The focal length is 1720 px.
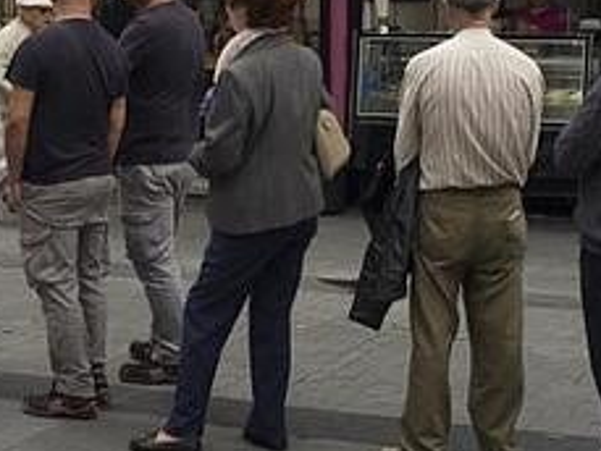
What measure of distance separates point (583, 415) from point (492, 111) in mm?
1659

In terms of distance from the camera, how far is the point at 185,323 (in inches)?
243

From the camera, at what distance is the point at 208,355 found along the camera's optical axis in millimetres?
6103

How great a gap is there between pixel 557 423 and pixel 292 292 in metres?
1.28

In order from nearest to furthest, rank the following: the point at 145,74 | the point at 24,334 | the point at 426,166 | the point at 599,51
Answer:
the point at 426,166 → the point at 145,74 → the point at 24,334 → the point at 599,51

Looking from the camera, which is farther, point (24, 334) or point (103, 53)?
point (24, 334)

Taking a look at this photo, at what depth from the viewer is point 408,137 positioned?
5.90m

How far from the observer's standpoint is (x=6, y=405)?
6.86 meters

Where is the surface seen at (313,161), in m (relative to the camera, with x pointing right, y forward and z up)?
(0.05, 6.14, 0.23)

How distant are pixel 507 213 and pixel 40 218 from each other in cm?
181

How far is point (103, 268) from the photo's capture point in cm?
682

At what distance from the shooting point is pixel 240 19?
6.11 meters

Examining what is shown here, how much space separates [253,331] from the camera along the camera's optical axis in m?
6.19

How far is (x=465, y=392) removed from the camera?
23.9 feet

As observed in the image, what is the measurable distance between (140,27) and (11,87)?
67 cm

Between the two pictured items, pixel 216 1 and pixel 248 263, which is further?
pixel 216 1

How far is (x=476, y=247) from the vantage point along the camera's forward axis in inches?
232

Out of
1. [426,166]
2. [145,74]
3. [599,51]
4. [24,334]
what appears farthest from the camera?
[599,51]

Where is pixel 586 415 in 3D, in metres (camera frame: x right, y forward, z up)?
(1.12, 6.90, -0.75)

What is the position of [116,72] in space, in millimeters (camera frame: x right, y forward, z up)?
(-714, 6644, 598)

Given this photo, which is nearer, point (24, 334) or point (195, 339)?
point (195, 339)

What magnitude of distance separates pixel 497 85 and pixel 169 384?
2.20 metres

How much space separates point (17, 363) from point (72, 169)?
1467 mm
